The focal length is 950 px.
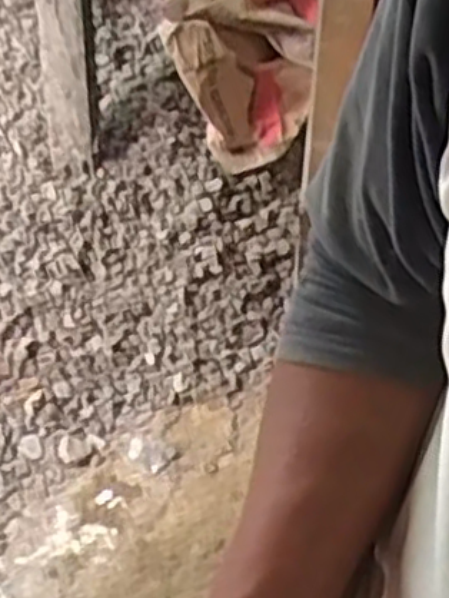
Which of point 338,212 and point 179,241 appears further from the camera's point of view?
point 179,241

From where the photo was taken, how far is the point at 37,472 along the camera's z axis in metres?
1.619

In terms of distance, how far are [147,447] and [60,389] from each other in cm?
18.4

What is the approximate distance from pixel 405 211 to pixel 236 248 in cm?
129.8

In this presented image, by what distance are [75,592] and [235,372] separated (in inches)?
17.19

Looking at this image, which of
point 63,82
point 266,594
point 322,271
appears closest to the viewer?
point 266,594

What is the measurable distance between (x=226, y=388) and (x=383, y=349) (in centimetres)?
121.0

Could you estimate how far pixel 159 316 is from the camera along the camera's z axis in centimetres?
166.3

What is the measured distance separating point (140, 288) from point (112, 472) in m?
0.315

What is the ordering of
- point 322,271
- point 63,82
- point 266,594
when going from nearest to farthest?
point 266,594
point 322,271
point 63,82

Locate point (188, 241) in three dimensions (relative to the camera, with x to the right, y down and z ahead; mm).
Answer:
(-62, -100, 1653)

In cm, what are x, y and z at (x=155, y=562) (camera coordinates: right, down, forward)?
(-10.7, 41.2, 150.1)

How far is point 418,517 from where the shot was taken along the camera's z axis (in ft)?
1.429

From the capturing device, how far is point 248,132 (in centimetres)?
166.1

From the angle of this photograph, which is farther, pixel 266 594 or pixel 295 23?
pixel 295 23

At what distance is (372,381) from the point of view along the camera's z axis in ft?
1.449

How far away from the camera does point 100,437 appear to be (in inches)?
65.08

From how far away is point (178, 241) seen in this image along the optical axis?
1.653m

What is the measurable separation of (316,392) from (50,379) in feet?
4.202

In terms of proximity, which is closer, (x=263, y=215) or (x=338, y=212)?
(x=338, y=212)

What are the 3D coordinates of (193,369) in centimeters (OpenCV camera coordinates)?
(-5.2, 12.2, 165.1)

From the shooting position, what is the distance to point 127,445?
1.633 meters

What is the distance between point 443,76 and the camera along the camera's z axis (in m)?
0.293
